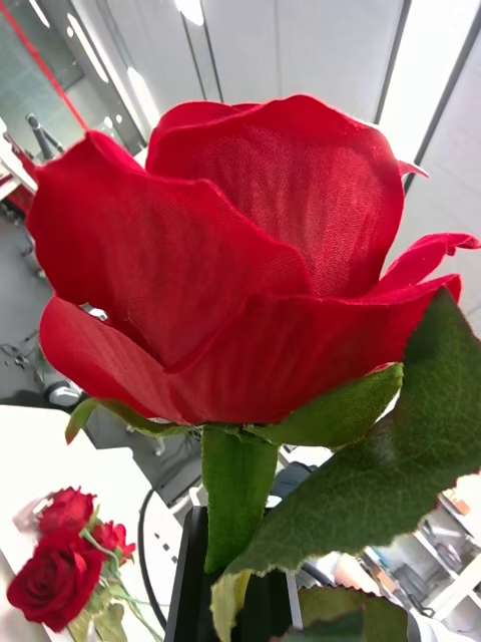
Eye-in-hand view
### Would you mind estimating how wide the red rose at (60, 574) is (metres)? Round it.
Around 0.08 metres across.

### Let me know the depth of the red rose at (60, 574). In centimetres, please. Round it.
That's 42 centimetres.

